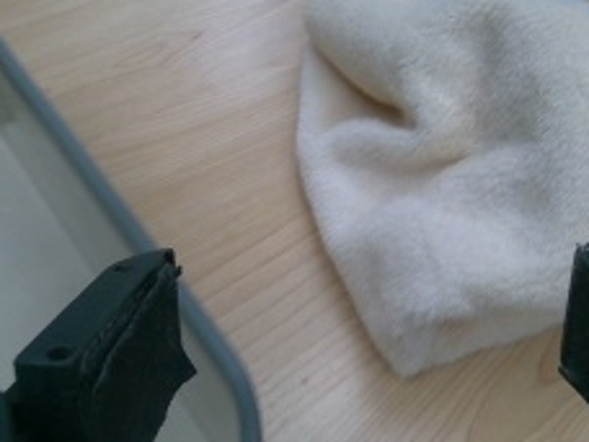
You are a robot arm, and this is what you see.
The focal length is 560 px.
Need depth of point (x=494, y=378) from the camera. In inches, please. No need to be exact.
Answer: It's roughly 9 inches from the lens.
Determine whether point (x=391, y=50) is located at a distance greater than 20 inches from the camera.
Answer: no
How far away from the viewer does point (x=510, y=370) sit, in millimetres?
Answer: Looks like 232 millimetres.
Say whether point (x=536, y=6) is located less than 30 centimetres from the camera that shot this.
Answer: yes
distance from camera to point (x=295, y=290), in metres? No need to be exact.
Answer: 0.25 metres.
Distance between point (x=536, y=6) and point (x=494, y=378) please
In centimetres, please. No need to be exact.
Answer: Close to 15 centimetres.
